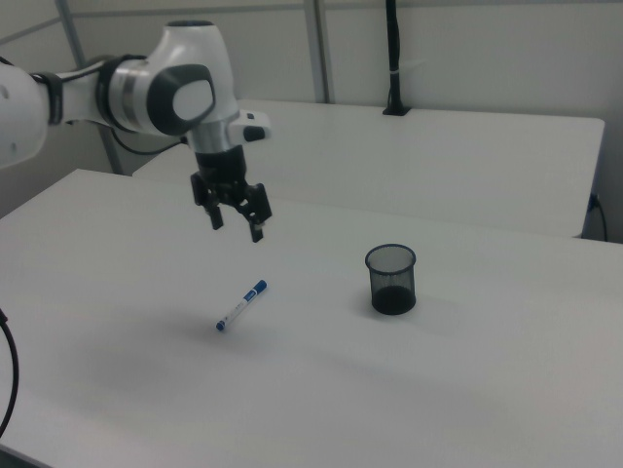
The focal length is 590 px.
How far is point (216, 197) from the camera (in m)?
0.971
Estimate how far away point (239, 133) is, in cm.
87.7
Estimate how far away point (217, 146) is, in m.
0.874
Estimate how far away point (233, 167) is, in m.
0.907
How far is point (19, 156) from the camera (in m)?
0.614
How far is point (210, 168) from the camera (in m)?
0.900
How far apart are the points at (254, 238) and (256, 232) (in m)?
0.011
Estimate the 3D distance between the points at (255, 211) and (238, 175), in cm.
6.0
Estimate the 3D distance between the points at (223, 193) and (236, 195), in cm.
2.1
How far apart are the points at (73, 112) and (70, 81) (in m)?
0.040
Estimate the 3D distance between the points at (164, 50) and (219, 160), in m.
0.180
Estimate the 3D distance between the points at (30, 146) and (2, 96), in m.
0.059
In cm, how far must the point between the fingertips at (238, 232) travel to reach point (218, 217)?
4.7
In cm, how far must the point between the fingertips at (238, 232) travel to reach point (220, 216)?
4.7
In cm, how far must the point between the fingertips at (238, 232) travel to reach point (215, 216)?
4.9
